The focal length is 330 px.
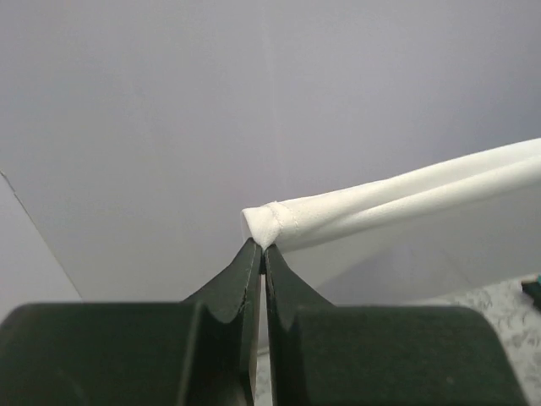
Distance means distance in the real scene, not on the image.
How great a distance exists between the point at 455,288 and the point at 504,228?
0.177 metres

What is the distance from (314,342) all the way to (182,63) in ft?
1.560

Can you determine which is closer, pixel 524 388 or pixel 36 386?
pixel 36 386

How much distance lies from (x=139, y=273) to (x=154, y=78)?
331mm

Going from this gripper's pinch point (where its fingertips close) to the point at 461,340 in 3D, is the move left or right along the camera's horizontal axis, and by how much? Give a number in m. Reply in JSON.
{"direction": "right", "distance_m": 0.020}

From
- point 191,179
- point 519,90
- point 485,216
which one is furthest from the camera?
point 485,216

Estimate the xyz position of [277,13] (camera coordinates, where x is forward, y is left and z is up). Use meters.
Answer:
(0.440, -0.019, 0.257)

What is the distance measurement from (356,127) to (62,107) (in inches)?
17.08

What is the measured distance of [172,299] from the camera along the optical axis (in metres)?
0.631

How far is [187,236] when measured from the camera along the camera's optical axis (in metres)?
0.572

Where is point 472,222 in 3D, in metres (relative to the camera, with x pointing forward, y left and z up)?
(0.712, -0.454, -0.035)

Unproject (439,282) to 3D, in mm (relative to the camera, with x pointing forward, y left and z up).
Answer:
(782, -419, -183)

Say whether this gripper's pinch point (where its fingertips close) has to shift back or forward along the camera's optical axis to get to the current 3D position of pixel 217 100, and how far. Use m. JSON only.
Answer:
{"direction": "forward", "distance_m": 0.328}

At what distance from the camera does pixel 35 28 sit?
392 mm

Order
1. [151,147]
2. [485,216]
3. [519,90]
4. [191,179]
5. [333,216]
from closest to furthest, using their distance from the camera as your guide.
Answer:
[333,216] → [151,147] → [191,179] → [519,90] → [485,216]

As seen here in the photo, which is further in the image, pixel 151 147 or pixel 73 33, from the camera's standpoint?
pixel 151 147

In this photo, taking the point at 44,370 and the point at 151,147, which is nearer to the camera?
the point at 44,370

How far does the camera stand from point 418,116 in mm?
558

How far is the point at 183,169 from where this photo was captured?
515mm

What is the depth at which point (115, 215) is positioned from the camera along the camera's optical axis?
52.2 cm

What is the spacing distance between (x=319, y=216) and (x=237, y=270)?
86 mm

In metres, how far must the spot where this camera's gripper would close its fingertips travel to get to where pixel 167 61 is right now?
0.380

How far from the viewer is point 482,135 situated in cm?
60.7

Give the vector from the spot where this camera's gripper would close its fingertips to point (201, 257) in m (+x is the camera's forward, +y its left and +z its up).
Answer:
(0.451, 0.111, -0.075)

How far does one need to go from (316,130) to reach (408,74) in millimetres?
168

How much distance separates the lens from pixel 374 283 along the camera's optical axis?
739 mm

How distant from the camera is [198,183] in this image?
1.739ft
